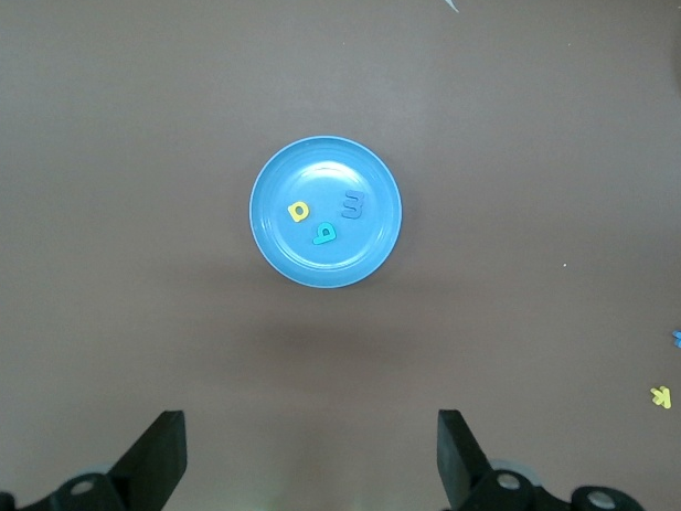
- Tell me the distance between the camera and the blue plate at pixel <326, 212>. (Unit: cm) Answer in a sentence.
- The blue plate at pixel <326, 212> appears at a camera distance of 57.3 cm.
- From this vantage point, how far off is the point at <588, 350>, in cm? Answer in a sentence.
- The depth of the point at <588, 350> is 61.2 cm.
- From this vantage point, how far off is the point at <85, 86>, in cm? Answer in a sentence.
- Seen from the camera, the point at <85, 86> lies at a depth of 55.2 cm.
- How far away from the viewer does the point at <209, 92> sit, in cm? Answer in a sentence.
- Looking through the camera, the point at <209, 92> is about 55.2 cm away.
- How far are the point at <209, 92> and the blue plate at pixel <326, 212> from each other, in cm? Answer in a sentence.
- The distance from the point at <209, 92> to the blue plate at pixel <326, 212> is 21.7 cm.
